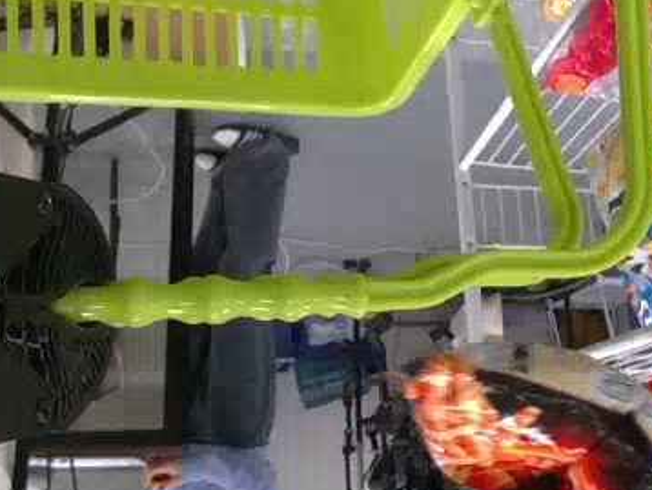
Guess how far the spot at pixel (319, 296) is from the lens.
7.5 inches
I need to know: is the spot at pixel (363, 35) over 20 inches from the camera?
no
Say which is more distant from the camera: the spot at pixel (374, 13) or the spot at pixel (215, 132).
the spot at pixel (215, 132)
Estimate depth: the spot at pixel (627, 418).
12.2 inches
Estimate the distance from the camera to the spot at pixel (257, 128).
81.8 inches
